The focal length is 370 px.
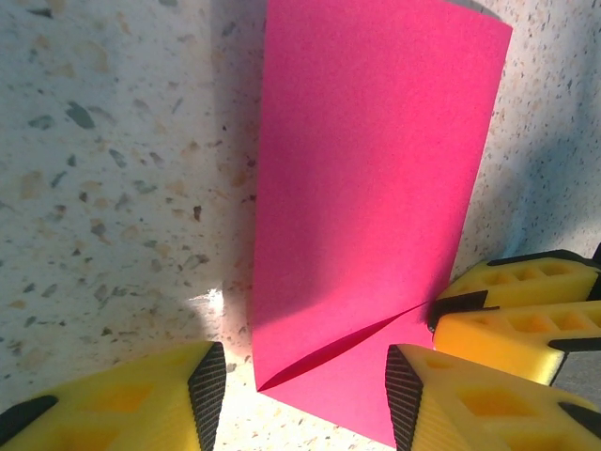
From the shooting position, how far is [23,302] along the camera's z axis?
6.9 centimetres

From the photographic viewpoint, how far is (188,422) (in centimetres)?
6.8

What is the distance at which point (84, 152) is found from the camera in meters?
0.067

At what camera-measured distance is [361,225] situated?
0.364 ft

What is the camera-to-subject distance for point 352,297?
0.120 m

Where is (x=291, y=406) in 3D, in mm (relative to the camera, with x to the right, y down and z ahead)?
(-3, 63, 125)

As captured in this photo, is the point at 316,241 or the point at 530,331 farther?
the point at 530,331

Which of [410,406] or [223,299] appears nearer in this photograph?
[410,406]

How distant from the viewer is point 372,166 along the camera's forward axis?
0.349 ft

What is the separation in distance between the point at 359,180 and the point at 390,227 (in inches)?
0.91

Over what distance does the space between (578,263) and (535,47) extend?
0.287 feet

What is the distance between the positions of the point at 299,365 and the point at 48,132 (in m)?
0.094

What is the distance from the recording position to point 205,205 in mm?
84

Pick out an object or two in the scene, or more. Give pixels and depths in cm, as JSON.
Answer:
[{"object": "paper", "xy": [367, 169], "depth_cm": 10.6}]

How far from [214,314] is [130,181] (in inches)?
1.59

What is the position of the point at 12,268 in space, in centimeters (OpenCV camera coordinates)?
(-5.3, 0.8, 6.6)

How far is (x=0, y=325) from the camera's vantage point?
68 mm

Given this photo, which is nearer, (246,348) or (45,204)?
(45,204)
